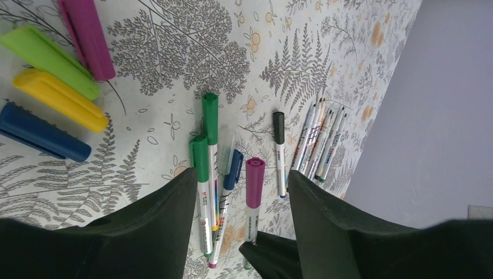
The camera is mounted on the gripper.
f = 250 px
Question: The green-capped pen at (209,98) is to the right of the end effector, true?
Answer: No.

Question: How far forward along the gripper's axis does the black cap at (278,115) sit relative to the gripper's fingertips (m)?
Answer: 0.118 meters.

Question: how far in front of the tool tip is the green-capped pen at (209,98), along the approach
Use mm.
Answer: 68 millimeters.

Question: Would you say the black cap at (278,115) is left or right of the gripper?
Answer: Right.

